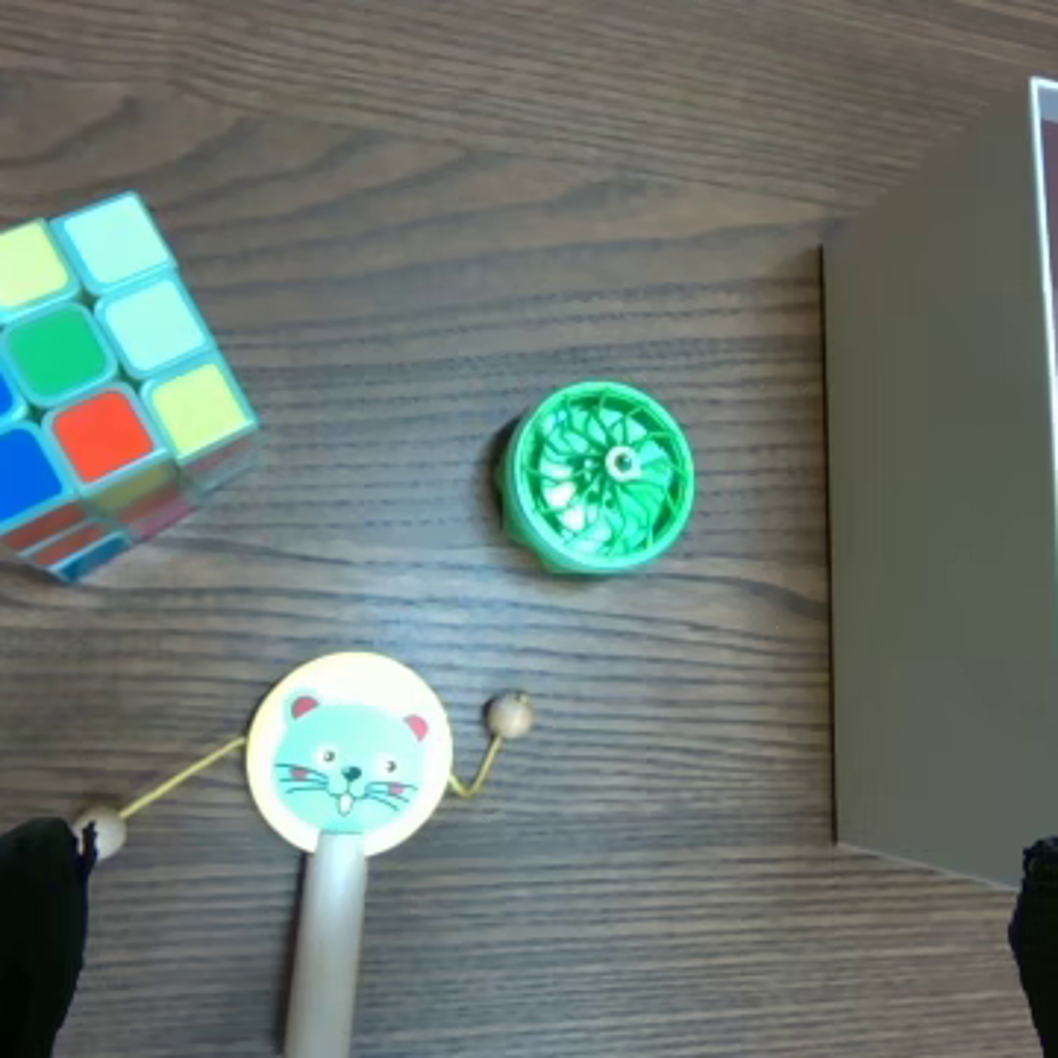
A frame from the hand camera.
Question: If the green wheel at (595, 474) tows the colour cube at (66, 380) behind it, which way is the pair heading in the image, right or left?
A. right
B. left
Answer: A

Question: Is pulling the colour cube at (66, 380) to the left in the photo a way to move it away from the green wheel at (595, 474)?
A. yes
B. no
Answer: A

